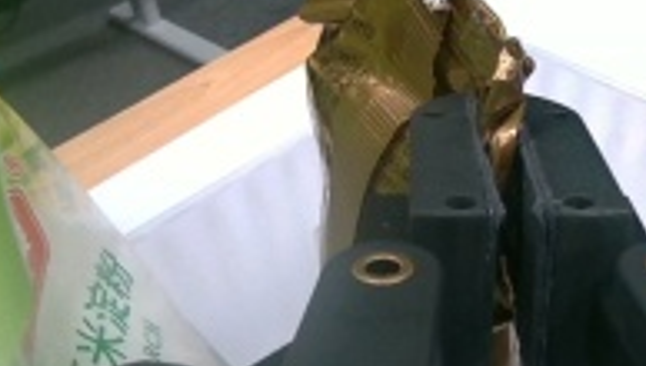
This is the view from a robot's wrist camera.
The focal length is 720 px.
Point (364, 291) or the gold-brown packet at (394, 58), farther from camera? gold-brown packet at (394, 58)
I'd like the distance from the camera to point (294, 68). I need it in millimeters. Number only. 463
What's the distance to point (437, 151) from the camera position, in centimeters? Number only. 9.5
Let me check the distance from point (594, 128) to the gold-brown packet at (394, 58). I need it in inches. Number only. 5.7
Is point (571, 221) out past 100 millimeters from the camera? nope
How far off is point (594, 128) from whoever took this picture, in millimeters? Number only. 240
